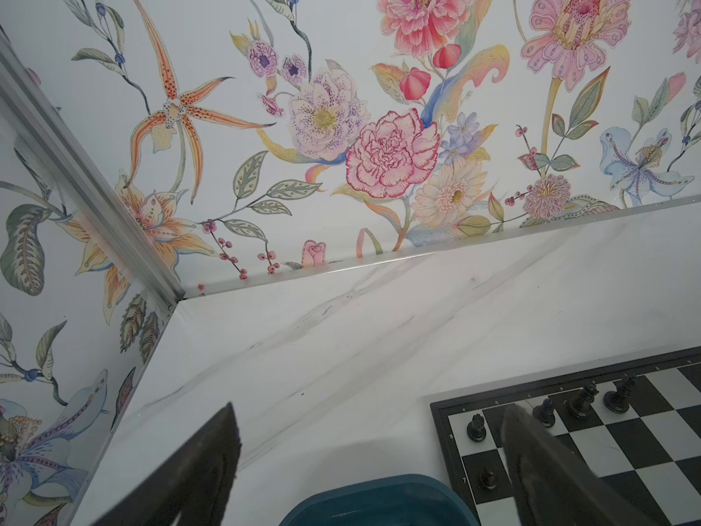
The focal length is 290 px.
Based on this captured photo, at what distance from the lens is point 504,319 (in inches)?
15.71

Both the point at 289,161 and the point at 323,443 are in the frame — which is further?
the point at 289,161

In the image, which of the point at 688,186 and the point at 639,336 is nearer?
the point at 639,336

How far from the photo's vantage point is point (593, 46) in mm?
395

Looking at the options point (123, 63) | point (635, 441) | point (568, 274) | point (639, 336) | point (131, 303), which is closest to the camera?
point (635, 441)

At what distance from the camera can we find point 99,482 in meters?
0.36

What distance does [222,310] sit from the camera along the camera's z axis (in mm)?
520

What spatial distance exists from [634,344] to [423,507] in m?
0.32

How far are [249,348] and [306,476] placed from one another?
0.19 meters

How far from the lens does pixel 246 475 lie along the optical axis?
328 mm

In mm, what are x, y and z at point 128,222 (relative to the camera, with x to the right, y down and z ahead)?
(-355, -61, 502)

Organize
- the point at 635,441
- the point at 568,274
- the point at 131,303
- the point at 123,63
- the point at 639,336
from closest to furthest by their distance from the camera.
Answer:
1. the point at 635,441
2. the point at 639,336
3. the point at 123,63
4. the point at 568,274
5. the point at 131,303

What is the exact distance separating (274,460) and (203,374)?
167 mm

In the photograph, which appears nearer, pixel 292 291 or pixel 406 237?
pixel 292 291

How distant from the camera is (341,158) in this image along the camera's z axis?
47.4 centimetres

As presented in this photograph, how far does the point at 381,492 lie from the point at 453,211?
17.00 inches

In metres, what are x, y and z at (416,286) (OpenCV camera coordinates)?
(0.109, 0.034, 0.475)

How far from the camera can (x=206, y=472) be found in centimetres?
8.2

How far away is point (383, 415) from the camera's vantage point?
13.49 inches

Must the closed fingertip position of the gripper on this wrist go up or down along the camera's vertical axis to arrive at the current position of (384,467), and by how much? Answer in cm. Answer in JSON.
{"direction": "down", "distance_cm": 14.7}

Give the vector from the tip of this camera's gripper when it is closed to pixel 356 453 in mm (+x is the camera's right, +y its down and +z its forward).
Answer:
(2, 141, 226)

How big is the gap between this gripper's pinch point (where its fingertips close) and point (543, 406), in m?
0.27

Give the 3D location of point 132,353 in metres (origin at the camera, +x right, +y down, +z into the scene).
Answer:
(-0.351, 0.137, 0.511)

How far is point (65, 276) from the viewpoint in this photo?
424mm

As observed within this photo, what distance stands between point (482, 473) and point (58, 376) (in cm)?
50.4

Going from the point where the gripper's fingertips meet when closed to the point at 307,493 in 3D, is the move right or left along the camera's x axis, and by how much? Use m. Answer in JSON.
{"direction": "left", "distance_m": 0.047}

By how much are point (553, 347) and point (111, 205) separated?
65.6 cm
